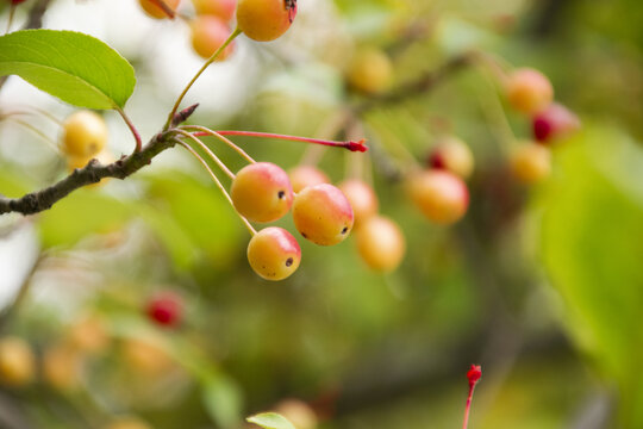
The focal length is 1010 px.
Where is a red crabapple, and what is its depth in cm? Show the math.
Position in the image: (323, 215)
Opposite edges: (301, 191), (343, 238)
Span in the image = √((343 − 301)² + (238 − 191)²) = 63 px
Actual span ≈ 1.1 cm
Depth = focal length × actual span / span in the image = 1010 × 1.1 / 63 = 17.6 cm
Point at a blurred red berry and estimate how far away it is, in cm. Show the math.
Position in the image: (554, 123)
Opposite edges: (534, 130), (576, 116)
Span in the image = √((576 − 534)² + (130 − 116)²) = 44 px
Actual span ≈ 1.1 cm
Depth = focal length × actual span / span in the image = 1010 × 1.1 / 44 = 25.2 cm
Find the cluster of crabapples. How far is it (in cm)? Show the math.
Position in the image: (543, 123)
Opposite edges: (534, 69), (540, 180)
Span in the image = √((540 − 534)² + (180 − 69)²) = 111 px
Actual span ≈ 2.8 cm
Depth = focal length × actual span / span in the image = 1010 × 2.8 / 111 = 25.5 cm
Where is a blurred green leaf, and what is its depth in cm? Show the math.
Position in the image: (82, 217)
Opposite edges: (41, 229), (131, 206)
Span in the image = √((131 − 41)² + (229 − 206)²) = 93 px
Actual span ≈ 2.3 cm
Depth = focal length × actual span / span in the image = 1010 × 2.3 / 93 = 25.0 cm
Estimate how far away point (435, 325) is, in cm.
37.1
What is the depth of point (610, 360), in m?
0.265
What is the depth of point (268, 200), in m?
0.163
